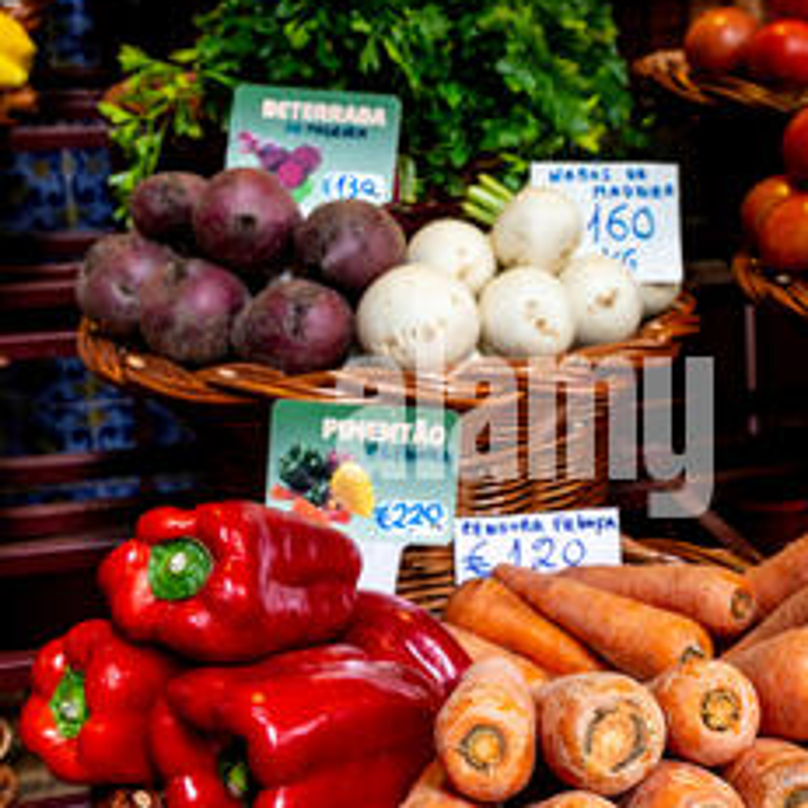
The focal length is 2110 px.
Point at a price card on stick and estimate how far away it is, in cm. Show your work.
Location: (369, 477)
Edge pixels: (271, 431), (452, 512)
Span in the image = √((452 - 271)² + (512 - 431)²) = 198 px
Real span ≈ 10.1 cm
Depth = focal length · real span / span in the image = 2110 · 10.1 / 198 = 107.6 cm
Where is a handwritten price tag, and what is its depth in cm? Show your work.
Location: (316, 141)
Edge pixels: (232, 124), (397, 155)
Span in the image = √((397 - 232)² + (155 - 124)²) = 168 px
Real span ≈ 9.7 cm
Depth = focal length · real span / span in the image = 2110 · 9.7 / 168 = 121.8 cm
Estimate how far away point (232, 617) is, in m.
0.900
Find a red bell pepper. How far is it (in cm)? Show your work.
Location: (292, 757)
Edge pixels: (162, 778), (431, 732)
Span in the image = √((431 - 162)² + (778 - 732)²) = 273 px
Real span ≈ 11.5 cm
Depth = focal length · real span / span in the image = 2110 · 11.5 / 273 = 88.9 cm
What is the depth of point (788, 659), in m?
0.891
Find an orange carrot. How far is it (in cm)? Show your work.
Location: (610, 624)
Edge pixels: (498, 575), (708, 655)
Span in the image = √((708 - 498)² + (655 - 575)²) = 225 px
Real span ≈ 10.5 cm
Depth = focal length · real span / span in the image = 2110 · 10.5 / 225 = 98.5 cm
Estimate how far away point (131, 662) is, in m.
0.919
